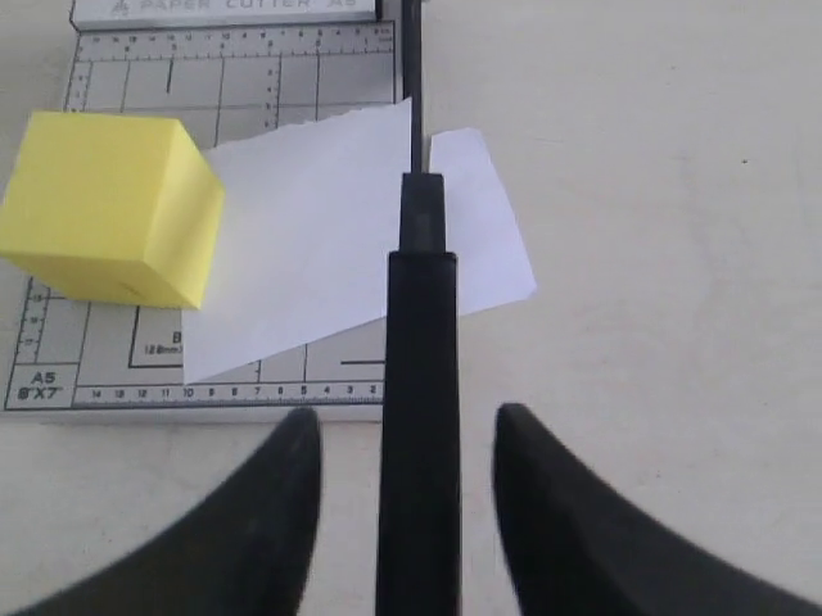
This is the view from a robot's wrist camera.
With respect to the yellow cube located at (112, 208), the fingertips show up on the right side of the frame.
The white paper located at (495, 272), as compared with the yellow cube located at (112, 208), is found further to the right in the image.
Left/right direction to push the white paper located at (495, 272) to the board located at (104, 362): left.
